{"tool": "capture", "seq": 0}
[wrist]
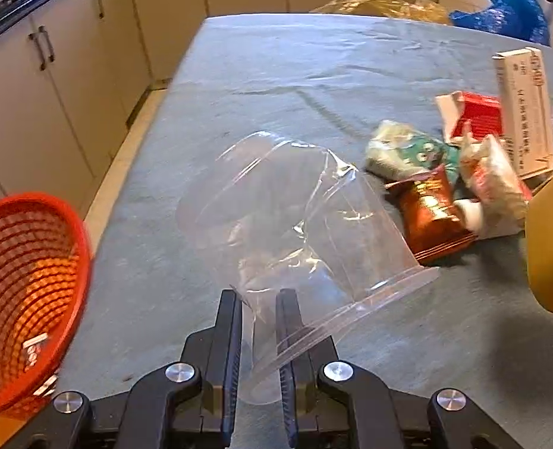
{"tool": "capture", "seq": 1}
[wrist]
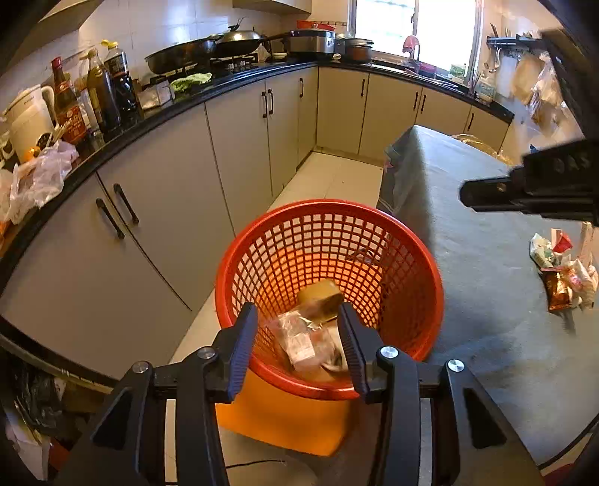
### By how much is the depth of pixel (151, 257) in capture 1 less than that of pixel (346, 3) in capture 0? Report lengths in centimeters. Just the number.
38.1

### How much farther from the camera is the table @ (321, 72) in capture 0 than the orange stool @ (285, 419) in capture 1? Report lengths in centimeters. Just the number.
14.9

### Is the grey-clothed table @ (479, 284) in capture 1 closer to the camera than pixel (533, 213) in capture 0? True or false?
False

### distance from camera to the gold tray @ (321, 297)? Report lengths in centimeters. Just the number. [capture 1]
30.9

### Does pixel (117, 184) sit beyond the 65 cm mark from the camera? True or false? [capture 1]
False

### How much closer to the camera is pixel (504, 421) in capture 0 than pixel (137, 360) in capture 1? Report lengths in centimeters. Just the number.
40.5

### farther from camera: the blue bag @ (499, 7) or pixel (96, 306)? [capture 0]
blue bag @ (499, 7)

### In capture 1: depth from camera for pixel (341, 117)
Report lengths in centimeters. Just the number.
147.1

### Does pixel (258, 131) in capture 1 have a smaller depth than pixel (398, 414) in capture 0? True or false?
False

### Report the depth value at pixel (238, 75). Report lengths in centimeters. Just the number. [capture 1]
67.2

